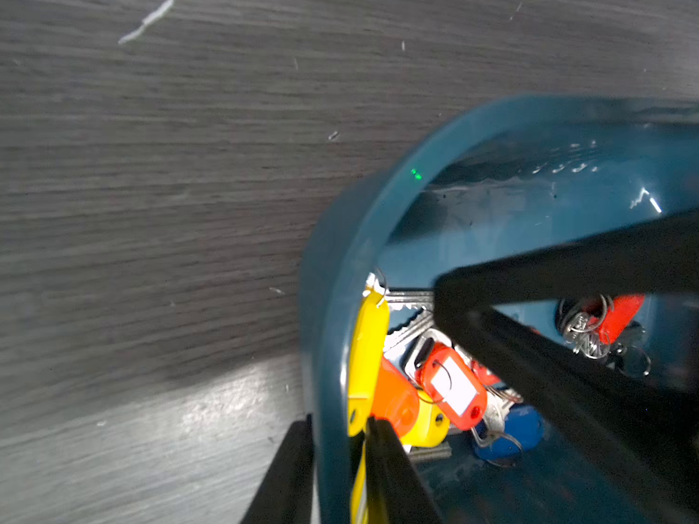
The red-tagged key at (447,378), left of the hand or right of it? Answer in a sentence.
Relative to the gripper, the red-tagged key at (447,378) is on the right.
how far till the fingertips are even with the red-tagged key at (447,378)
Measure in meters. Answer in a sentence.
Along the tool axis, the red-tagged key at (447,378) sits beyond the tool tip by 0.032 meters.
